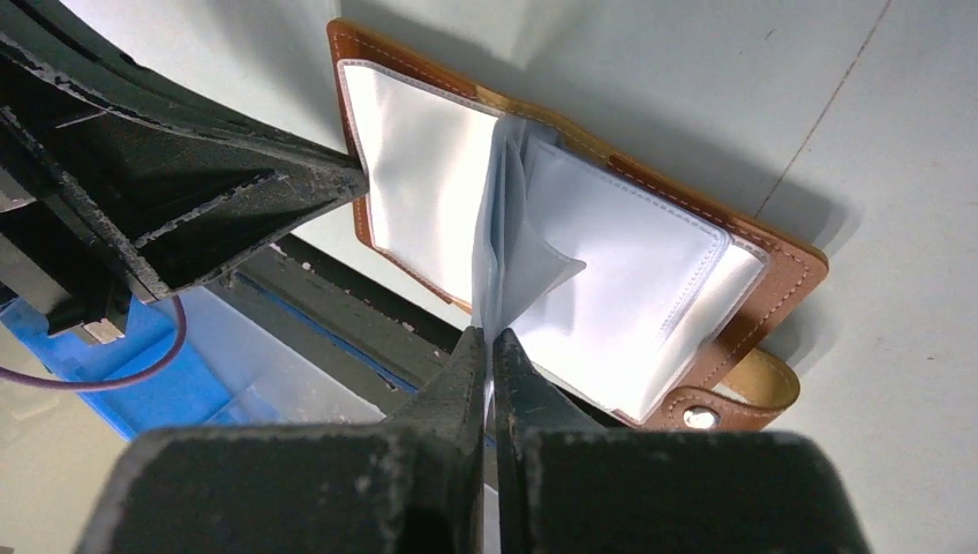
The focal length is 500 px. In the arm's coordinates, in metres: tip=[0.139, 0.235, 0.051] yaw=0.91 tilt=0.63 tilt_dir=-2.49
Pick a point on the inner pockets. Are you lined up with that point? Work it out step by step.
Inner pockets: at (630, 289)
Going straight down, the gripper lands at: (555, 267)
Offset right in the picture ≈ 0.030 m
Offset up in the picture ≈ 0.015 m (as if seen from straight overhead; perspective puts the point's pixel below the landing spot)
Picture right, in the arm's axes = (cos(yaw), sin(yaw)) = (cos(0.91), sin(0.91)) = (0.614, 0.790)
Picture up, in the arm's axes = (-sin(yaw), cos(yaw)) = (-0.790, 0.614)
Move = offset right × picture right + offset up × picture up = 0.030 × (0.614, 0.790) + 0.015 × (-0.790, 0.614) = (0.007, 0.033) m
Target = tip + move = (0.139, 0.235) + (0.007, 0.033) = (0.146, 0.268) m
Distance to move = √(0.007² + 0.033²) = 0.034 m
Lined up (within 0.02 m)? 0.034 ≥ 0.02, so no
